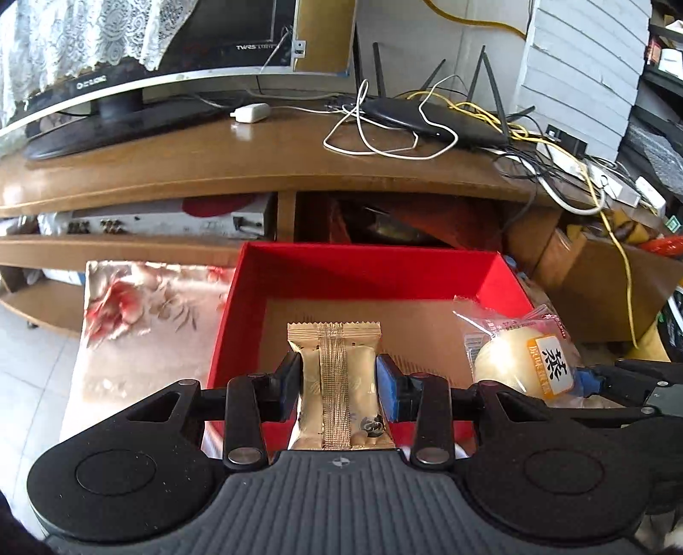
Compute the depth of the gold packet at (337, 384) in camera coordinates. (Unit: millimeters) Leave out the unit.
134
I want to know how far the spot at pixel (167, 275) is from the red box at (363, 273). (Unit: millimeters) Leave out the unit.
225
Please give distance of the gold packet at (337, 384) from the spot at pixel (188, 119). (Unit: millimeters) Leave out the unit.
472
